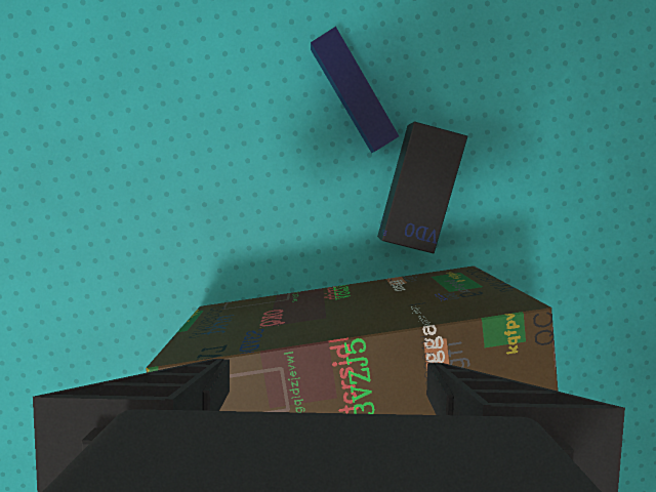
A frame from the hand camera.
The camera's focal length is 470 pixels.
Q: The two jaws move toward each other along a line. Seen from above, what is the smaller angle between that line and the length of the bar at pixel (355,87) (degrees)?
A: 57
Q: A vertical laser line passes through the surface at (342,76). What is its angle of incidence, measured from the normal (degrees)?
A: 0
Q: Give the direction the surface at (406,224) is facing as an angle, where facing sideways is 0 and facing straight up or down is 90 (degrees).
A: 90
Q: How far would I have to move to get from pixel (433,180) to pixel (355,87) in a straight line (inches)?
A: 2.9
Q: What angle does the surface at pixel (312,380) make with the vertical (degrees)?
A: 90
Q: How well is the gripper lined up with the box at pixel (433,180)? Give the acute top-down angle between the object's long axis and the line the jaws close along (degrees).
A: 77
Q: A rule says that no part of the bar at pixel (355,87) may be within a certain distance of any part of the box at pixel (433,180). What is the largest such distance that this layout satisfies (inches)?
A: 0.2
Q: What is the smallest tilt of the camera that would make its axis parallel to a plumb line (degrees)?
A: 8
